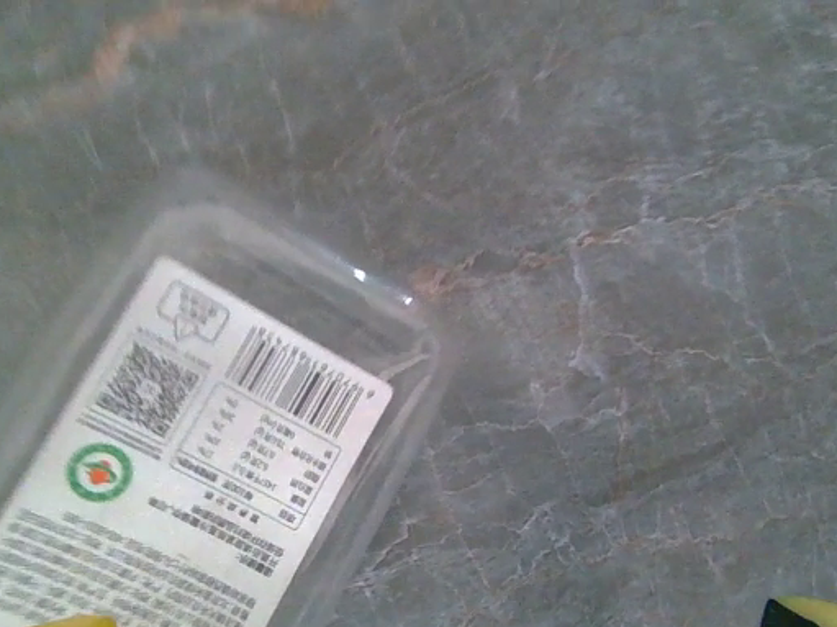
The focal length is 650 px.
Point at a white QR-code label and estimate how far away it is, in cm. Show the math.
Pixel: (169, 506)
Endpoints: (53, 430), (295, 570)
Apparent size = √((295 − 53)² + (570 − 430)²) = 280 px
Actual size ≈ 8.0 cm
Depth = focal length × actual size ÷ apparent size = 650 × 8.0 ÷ 280 = 18.6 cm
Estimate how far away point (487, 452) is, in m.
0.217
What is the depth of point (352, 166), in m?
0.206
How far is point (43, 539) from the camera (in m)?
0.176
